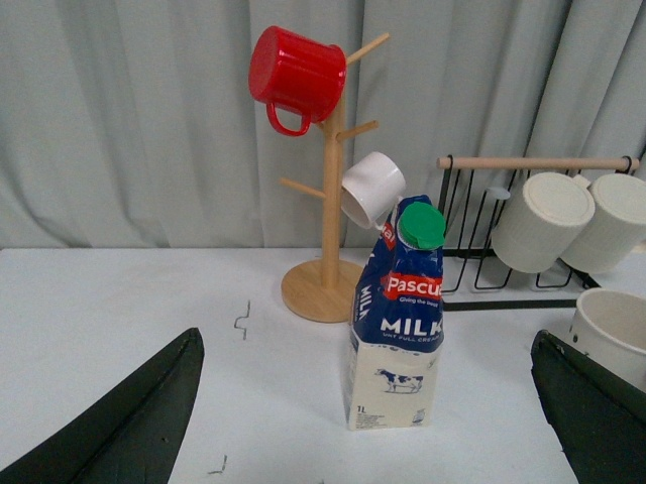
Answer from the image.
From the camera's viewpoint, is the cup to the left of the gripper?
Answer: No
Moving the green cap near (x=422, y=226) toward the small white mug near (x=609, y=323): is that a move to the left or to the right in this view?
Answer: Right
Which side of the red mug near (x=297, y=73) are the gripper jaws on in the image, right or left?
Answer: Right
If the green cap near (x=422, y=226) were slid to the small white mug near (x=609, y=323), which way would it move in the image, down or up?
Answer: Down
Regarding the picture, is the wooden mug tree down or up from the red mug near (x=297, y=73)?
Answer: Down
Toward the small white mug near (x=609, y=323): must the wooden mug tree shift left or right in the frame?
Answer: Right
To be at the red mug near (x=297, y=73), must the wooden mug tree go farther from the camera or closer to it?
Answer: Closer
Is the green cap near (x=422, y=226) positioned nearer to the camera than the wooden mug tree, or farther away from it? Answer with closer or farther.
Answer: Closer
